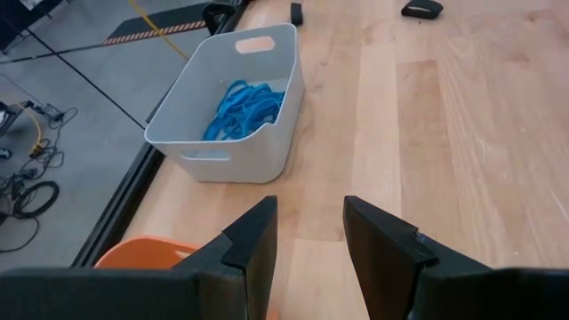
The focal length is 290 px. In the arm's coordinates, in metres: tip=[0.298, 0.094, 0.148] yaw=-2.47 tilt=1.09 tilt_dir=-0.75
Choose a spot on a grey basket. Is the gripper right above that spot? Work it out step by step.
Grey basket: at (247, 159)
Spot straight below the gripper: (356, 315)
Gap right in the image ≈ -0.078 m
Gap up in the image ≈ 0.131 m
Image right, in the arm's axes = (cos(yaw), sin(yaw)) = (cos(-2.47), sin(-2.47)) = (-0.783, -0.622)
Image up, in the arm's axes = (-sin(yaw), cos(yaw)) = (0.622, -0.783)
Move = gap right * image right + gap up * image up = -0.078 * (-0.783, -0.622) + 0.131 * (0.622, -0.783) = (0.143, -0.054) m
New position = tip + move = (0.298, 0.094) + (0.143, -0.054) = (0.441, 0.040) m
Distance to move = sqrt(0.143^2 + (-0.054)^2) = 0.153 m
Lined up (within 0.02 m)? 0.153 >= 0.02, so no
